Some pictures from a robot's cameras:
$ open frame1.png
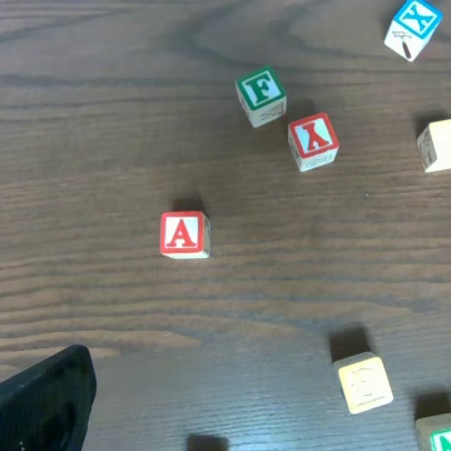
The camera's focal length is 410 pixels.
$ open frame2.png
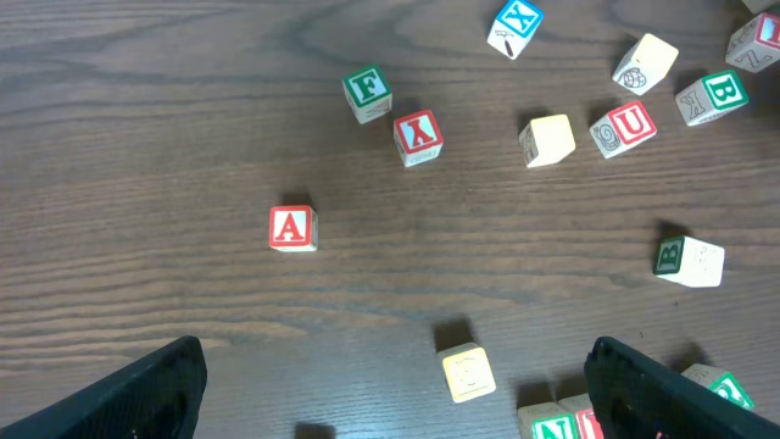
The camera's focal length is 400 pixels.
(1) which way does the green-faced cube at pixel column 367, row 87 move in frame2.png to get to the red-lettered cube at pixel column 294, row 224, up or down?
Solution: down
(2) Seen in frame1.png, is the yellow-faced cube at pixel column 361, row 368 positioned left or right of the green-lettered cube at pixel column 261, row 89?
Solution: right
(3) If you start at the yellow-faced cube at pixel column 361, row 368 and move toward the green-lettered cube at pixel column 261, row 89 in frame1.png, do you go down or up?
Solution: up
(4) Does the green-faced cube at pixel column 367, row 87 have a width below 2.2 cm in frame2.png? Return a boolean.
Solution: False
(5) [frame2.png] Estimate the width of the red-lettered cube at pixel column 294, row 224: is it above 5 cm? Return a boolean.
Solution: False
